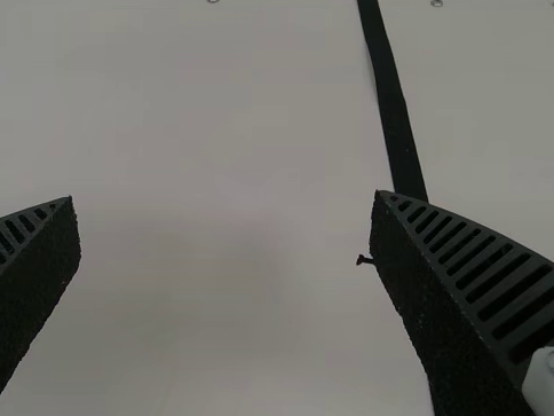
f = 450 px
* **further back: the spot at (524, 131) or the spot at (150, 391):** spot at (524, 131)
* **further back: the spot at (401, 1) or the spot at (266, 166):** spot at (401, 1)
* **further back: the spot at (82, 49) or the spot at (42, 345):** spot at (82, 49)
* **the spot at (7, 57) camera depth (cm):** 44.0
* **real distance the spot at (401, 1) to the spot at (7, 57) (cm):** 43.1
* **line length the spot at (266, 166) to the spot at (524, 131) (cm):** 22.7
